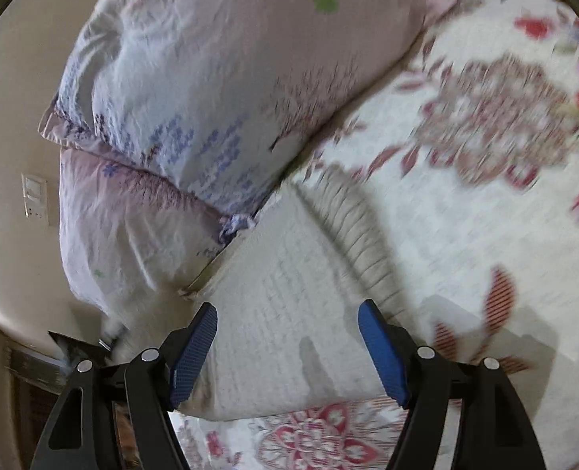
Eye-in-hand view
<question>Report the depth value at the spot at (138, 291). Tell me briefly.</question>
<answer>About 15.1 in.</answer>
<question>Please determine how far apart the spot at (203, 237) and the spot at (272, 281) are. Answer in a sentence.</question>
<answer>It comes to 6.4 in.</answer>
<question>If you measured from the camera, would the spot at (335, 371) or the spot at (216, 198) be closer? Answer in a sentence.</question>
<answer>Pretty sure it's the spot at (335, 371).</answer>
